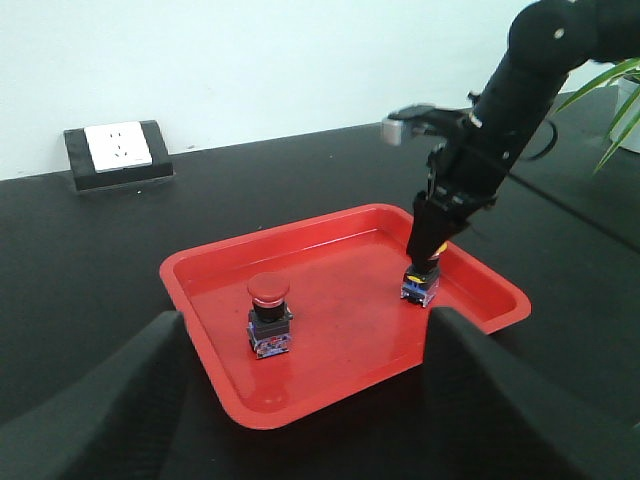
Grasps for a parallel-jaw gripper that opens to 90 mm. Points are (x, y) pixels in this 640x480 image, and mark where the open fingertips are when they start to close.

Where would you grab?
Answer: [[237, 310], [300, 308]]

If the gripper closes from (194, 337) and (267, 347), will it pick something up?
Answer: No

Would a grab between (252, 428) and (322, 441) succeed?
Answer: No

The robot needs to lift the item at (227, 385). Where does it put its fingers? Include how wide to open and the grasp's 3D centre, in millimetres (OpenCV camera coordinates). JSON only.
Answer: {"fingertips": [[280, 405], [294, 467]], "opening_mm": 56, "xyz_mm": [-18, 169, 387]}

